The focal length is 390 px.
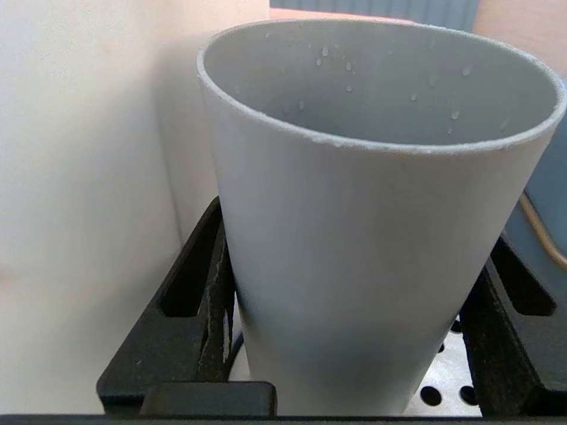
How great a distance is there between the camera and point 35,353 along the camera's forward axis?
9.1cm

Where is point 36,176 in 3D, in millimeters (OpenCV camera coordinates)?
(-47, -7, 75)

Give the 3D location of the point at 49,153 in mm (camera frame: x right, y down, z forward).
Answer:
(-45, -11, 76)

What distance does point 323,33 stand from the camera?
106 millimetres

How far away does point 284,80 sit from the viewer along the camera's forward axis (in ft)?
0.35

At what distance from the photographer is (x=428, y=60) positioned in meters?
0.10

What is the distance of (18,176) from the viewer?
0.07 m

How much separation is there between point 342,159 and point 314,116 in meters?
0.07

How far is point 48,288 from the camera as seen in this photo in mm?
86

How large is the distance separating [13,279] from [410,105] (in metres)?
0.11

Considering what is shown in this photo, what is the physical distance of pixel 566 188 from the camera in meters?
0.62

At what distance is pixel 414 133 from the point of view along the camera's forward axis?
0.372 ft

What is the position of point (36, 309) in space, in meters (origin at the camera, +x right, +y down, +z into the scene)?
(-0.054, 0.021, 0.086)

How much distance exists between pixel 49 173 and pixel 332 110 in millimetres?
78

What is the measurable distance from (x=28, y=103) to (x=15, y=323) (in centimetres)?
4.7

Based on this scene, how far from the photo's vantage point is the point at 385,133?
12.0cm

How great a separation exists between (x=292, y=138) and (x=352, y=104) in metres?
0.07
